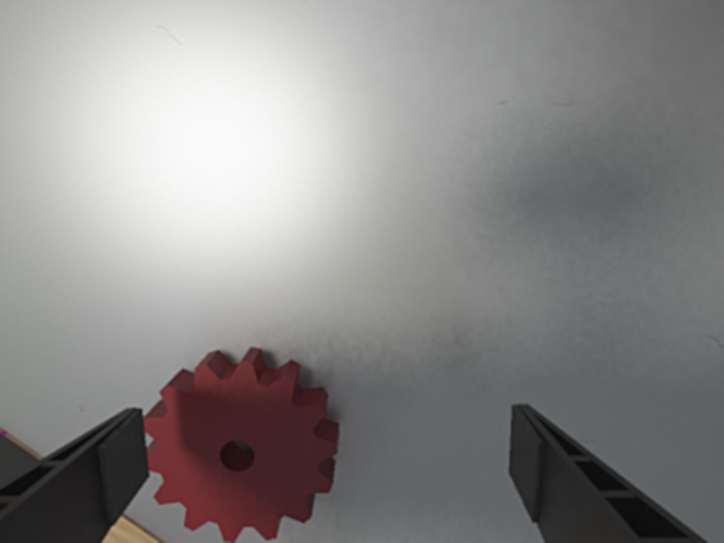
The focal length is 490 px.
- Quick one: depth of the gear at 232,468 (inches)? Just the number.
= 5.4
- Estimate the distance from the camera to pixel 85,92. In inches, please. Just the number.
= 5.0
- pixel 178,38 or pixel 495,480 nearer to camera
= pixel 178,38
